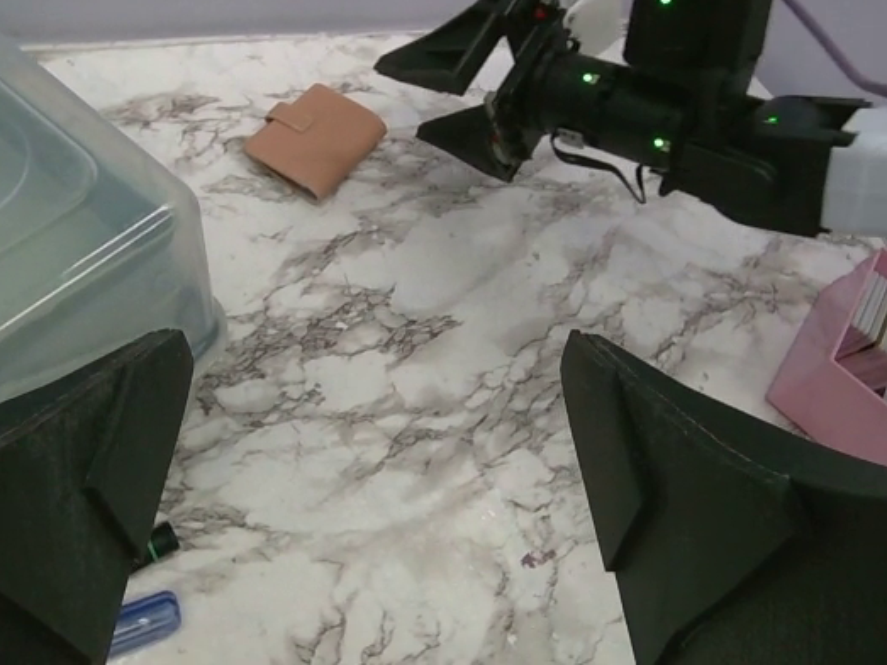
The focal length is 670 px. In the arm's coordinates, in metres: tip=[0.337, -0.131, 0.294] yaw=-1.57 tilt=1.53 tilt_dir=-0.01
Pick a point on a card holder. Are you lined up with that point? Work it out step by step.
Card holder: pixel (321, 134)
Where the gripper would land, going straight down: (262, 601)
Offset right in the picture ~ 0.001 m
Offset up in the picture ~ 0.343 m
Picture right, in the arm's axes = (cos(yaw), sin(yaw)) = (cos(-1.57), sin(-1.57)) = (0.001, -1.000)
Picture up, in the arm's axes = (-sin(yaw), cos(yaw)) = (1.000, 0.001)
Move = offset right * picture right + offset up * picture up = 0.001 * (0.001, -1.000) + 0.343 * (1.000, 0.001) = (0.343, -0.001) m
New position = tip + move = (0.337, -0.131) + (0.343, -0.001) = (0.680, -0.132) m
Length of the move = sqrt(0.343**2 + (-0.001)**2) = 0.343 m
Lined up (within 0.02 m)? 0.343 >= 0.02, so no
